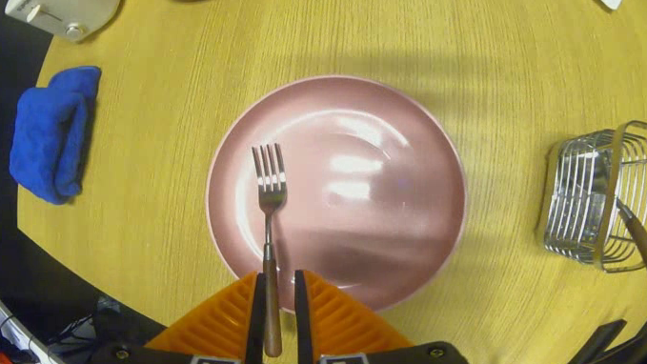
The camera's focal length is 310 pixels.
1. What depth would a depth sensor at the camera report for the point at 272,256 in inches? Roughly is fine. Leave out the unit.
9
2. Identify whichever of the point at 270,121 and the point at 112,106 lies farther from the camera.
point at 112,106
3. Check: the point at 184,177 nearer than 21 in to camera?
yes
